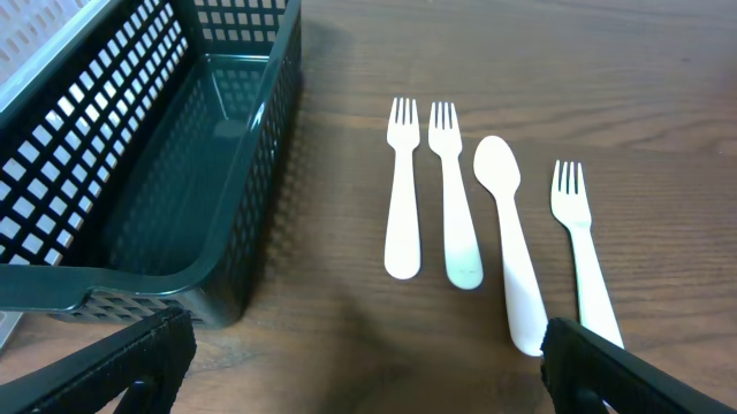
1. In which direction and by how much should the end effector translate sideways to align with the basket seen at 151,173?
Left by 15.7 cm.
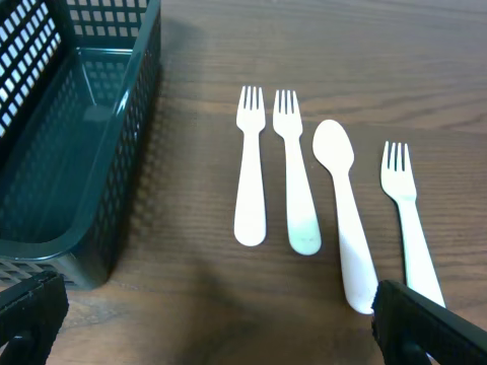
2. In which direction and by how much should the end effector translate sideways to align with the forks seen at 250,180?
Right by 2.5 cm.
